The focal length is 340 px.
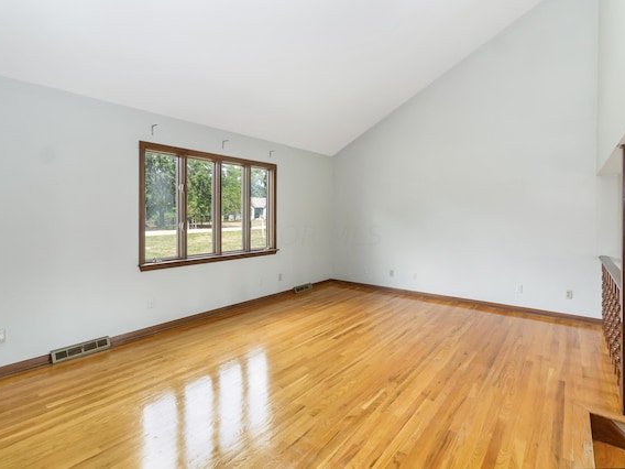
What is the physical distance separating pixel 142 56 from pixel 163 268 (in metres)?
2.23

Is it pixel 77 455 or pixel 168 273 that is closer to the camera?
pixel 77 455

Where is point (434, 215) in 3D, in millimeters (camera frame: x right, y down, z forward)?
(1977, -313, 5533)

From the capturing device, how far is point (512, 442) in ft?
6.69

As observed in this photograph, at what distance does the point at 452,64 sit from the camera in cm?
519

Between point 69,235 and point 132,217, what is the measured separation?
2.03 ft

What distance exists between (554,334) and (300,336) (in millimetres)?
2921

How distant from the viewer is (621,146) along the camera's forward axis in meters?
2.54

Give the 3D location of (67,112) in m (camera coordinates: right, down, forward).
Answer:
(-2.33, -1.16, 3.23)

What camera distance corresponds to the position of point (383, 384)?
2.74 meters

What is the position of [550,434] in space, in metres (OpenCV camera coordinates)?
(1.48, 1.24, 2.11)

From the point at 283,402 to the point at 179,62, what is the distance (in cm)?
324

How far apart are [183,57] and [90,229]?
193 centimetres

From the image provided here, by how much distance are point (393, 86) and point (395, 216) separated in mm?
2099

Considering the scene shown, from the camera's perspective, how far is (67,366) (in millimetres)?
3115

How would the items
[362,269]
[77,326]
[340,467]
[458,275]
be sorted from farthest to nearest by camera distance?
1. [362,269]
2. [458,275]
3. [77,326]
4. [340,467]

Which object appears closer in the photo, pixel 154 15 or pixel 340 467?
pixel 340 467

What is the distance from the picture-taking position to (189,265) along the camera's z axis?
4335 millimetres

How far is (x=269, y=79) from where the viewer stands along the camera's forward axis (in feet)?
13.3

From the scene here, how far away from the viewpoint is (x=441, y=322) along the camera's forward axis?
14.4 ft

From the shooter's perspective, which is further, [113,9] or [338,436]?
[113,9]

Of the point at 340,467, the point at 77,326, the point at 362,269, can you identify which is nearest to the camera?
the point at 340,467

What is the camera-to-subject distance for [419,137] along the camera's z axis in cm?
565
